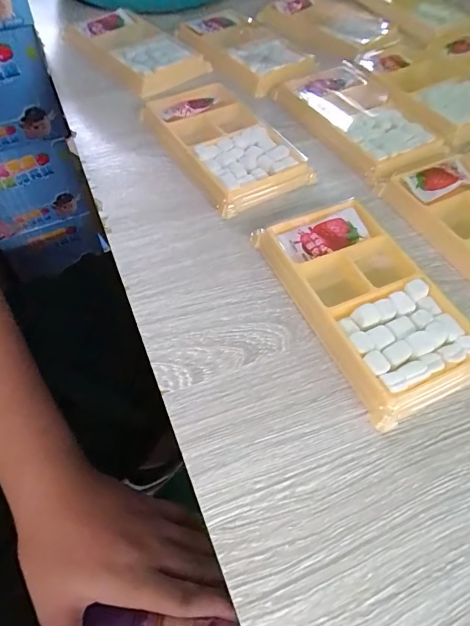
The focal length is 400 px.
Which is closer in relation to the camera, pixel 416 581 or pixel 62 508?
pixel 416 581

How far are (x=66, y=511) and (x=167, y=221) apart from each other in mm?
207

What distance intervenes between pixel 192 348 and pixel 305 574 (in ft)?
0.38

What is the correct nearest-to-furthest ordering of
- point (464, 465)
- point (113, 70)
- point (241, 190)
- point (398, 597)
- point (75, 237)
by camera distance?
point (398, 597) < point (464, 465) < point (241, 190) < point (113, 70) < point (75, 237)

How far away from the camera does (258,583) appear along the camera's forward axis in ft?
0.52

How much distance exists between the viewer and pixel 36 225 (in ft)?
1.94

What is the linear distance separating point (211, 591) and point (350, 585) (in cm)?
15.1

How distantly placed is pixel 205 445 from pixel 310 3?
43.0 centimetres

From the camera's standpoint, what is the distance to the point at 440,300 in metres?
0.23

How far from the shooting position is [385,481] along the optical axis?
0.18 meters

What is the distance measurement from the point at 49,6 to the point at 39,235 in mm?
287

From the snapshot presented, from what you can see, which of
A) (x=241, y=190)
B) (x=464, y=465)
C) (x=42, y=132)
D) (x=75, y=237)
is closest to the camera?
(x=464, y=465)

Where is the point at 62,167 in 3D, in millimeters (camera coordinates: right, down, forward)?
(-230, -195, 536)

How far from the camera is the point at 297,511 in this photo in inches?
6.86

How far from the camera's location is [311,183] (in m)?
0.29

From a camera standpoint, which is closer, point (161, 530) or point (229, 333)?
point (229, 333)

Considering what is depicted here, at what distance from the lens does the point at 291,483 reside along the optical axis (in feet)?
0.59

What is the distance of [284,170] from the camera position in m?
0.28

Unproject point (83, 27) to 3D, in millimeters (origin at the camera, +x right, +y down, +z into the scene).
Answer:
(-144, -271, 382)

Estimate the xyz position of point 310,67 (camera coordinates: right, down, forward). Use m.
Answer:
(0.064, -0.208, 0.341)

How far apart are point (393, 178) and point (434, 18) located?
0.24 meters

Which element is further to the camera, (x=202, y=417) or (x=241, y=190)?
(x=241, y=190)

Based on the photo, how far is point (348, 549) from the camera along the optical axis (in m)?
0.17
